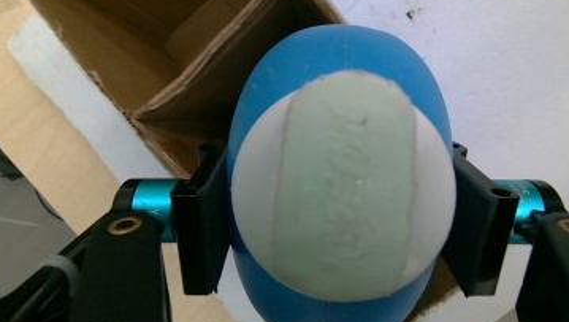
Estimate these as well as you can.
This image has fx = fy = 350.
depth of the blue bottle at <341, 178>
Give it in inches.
2.6
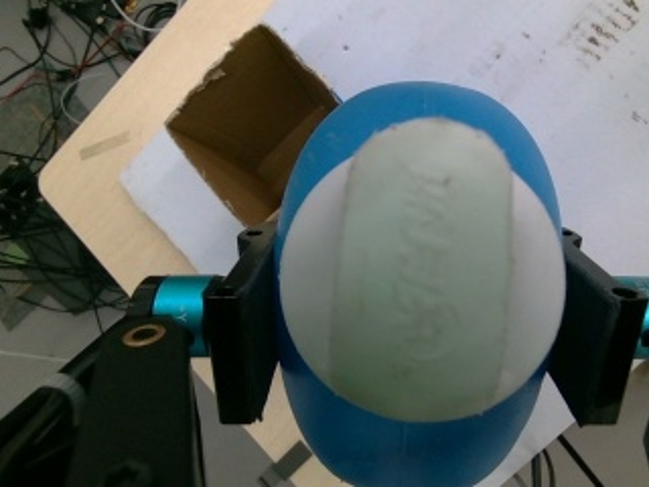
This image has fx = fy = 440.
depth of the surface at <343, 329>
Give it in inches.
2.7
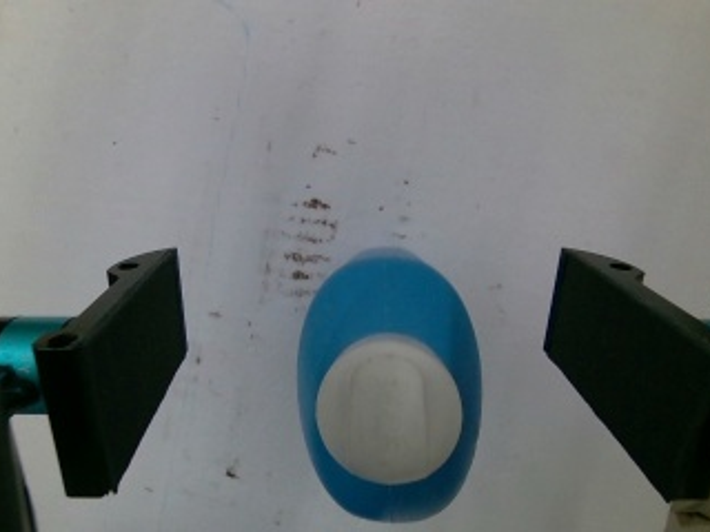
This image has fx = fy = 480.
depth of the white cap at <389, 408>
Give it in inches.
4.0
